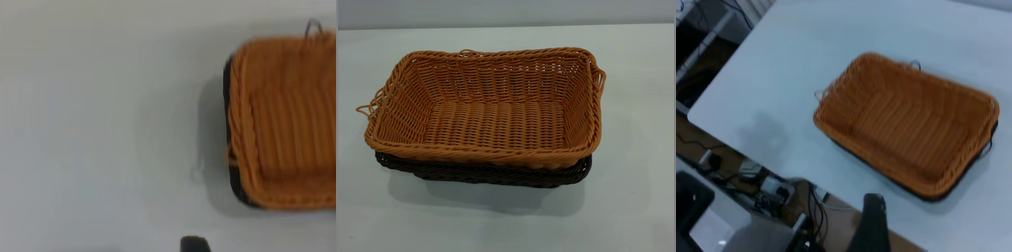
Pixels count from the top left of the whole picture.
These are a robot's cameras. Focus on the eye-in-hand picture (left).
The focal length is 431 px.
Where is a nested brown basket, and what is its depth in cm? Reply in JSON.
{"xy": [301, 120], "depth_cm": 57.4}
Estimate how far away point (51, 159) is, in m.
0.595
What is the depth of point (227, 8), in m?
0.677
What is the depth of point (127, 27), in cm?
65.8
